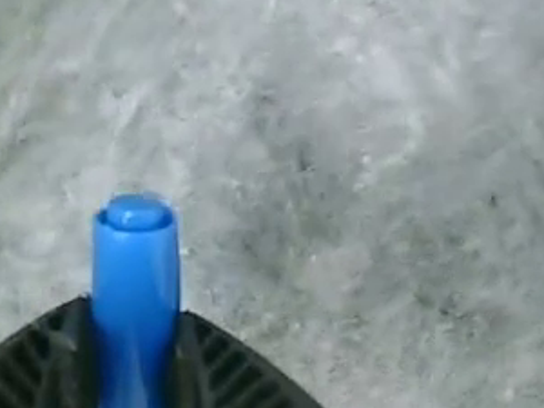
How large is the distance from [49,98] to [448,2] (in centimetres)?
8.4

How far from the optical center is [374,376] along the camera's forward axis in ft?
0.594

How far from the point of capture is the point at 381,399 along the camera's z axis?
0.182 meters

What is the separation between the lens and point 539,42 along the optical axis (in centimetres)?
17.6

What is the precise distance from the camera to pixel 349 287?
6.98 inches

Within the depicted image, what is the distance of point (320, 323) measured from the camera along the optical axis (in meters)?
0.177

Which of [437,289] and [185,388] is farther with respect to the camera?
[437,289]

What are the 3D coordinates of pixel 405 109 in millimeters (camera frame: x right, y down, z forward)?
(27, -20, 174)

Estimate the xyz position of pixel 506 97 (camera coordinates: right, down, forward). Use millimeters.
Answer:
(49, -22, 177)

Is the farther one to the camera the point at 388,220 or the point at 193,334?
the point at 388,220

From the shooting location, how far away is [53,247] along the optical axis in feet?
0.545

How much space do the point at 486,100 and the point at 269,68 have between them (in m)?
0.046

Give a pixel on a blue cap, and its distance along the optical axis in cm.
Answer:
(136,272), 12.1 cm

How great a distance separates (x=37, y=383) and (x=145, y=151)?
0.068 metres

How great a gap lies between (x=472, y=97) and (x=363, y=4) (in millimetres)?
30

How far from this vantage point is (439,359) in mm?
183

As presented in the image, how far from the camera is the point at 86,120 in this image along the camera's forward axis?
6.44 inches
